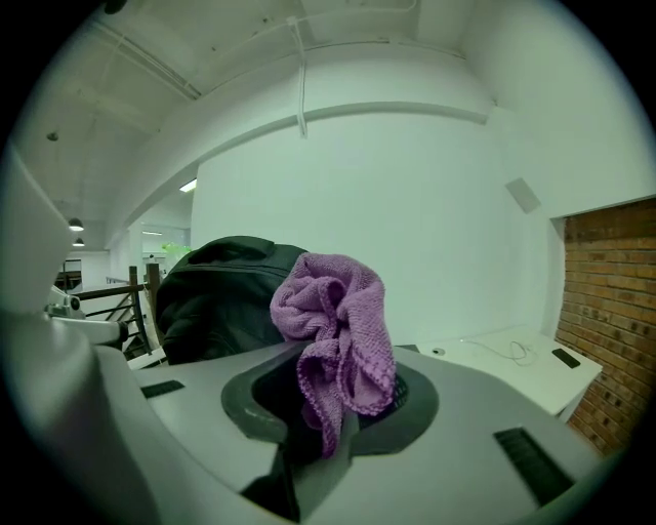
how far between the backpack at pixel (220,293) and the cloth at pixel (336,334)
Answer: Close to 16.2 centimeters.
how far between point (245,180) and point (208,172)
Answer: Close to 48.4 centimeters.
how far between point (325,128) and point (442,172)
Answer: Close to 71.8 centimeters.
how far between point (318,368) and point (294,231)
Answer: Close to 79.7 centimeters.
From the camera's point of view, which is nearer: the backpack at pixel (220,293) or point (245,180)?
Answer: It looks like the backpack at pixel (220,293) is nearer.
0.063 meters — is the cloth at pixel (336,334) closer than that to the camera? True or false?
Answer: False.
